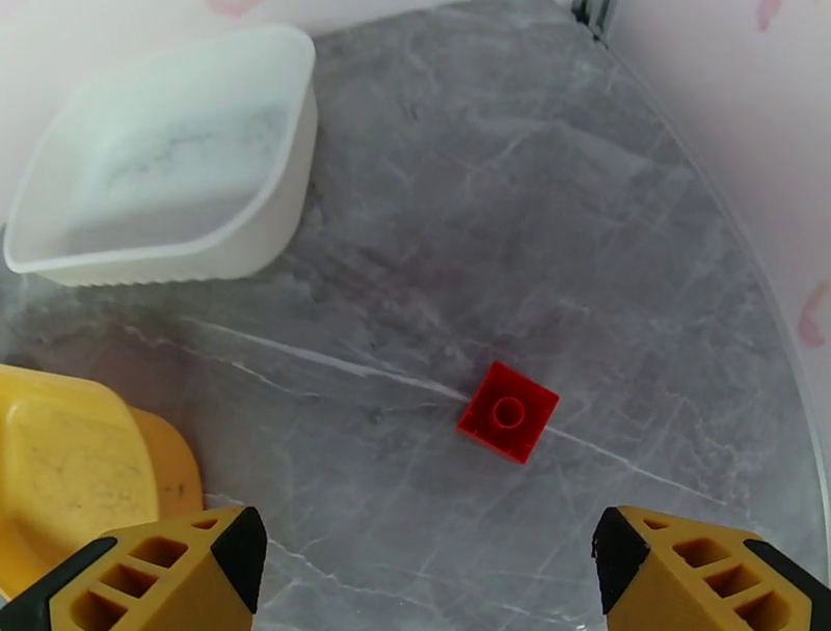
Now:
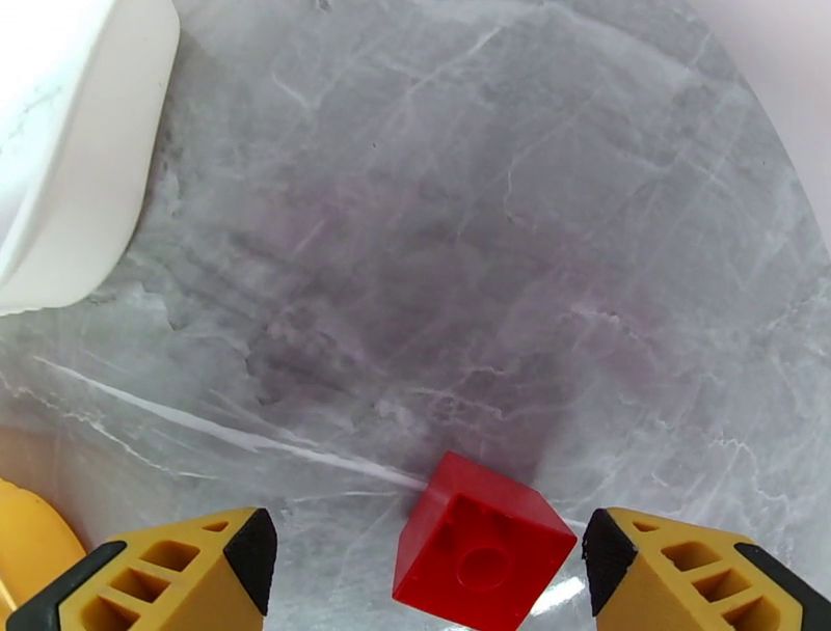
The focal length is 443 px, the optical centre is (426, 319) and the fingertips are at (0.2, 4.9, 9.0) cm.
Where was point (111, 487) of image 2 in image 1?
[239, 408]
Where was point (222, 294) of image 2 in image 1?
[352, 282]
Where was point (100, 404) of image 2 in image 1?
[243, 348]
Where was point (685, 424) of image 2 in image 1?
[637, 378]
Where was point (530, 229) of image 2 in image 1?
[536, 257]
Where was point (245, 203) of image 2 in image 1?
[369, 232]
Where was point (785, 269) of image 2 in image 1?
[713, 285]
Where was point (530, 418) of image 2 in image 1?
[534, 362]
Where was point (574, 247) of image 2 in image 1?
[562, 268]
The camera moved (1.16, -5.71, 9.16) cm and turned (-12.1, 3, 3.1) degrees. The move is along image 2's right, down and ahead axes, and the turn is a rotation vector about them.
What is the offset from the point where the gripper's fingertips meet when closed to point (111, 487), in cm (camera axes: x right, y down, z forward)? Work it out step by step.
In image 1: (239, 408)
Lens distortion: too large to triangulate
Estimated depth ~ 12.5 cm
Right of the camera ~ -12.2 cm
Down from the camera ~ 6.5 cm
Offset = (right, down, depth) - fingertips = (-12.2, 6.5, 12.5) - (0.2, 4.9, 9.0) = (-12.4, 1.6, 3.5) cm
Would closing now pinch that exact spot? no
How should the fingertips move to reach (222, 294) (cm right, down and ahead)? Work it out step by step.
In image 1: (352, 282)
Lens distortion: small
With the camera's turn undone = (352, 282) rotated by (12.1, -3, -3.1) degrees = (320, 189)
Parallax in y = 189 - 294 = -105 px
Pixels from centre = 189 - 319 = -130 px
Depth = (focal length * move down - pixels from centre * move ahead) / parallax = (443 * (-5.71) - (-130) * 9.16) / (-105) = (-2529.53 - (-1190.8)) / (-105) = -1338.73 / (-105) = 12.7 cm
Right of the camera ~ -6.3 cm
Down from the camera ~ -0.8 cm
Offset = (right, down, depth) - fingertips = (-6.3, -0.8, 12.7) - (0.2, 4.9, 9.0) = (-6.5, -5.7, 3.7) cm
Would closing now pinch that exact spot? no
